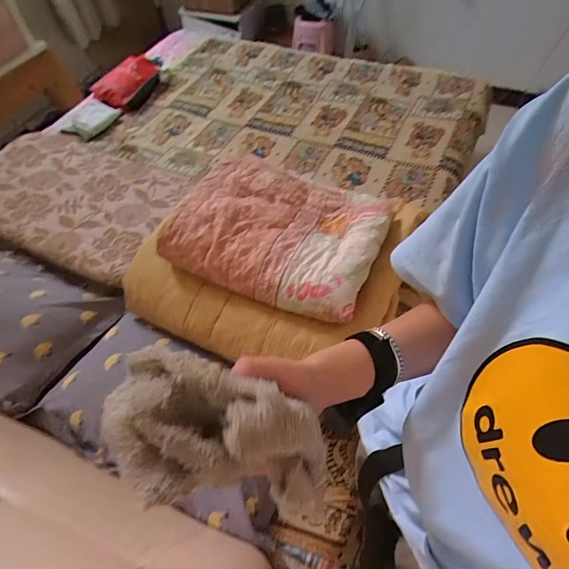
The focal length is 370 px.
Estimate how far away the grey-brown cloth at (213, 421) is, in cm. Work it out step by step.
Endpoints: (101, 431), (322, 433)
Physical size ≈ 14.4 cm
Size in the image = √((322 − 101)² + (433 − 431)²) = 221 px
Depth = focal length × physical size ÷ size in the image = 370 × 14.4 ÷ 221 = 24.1 cm
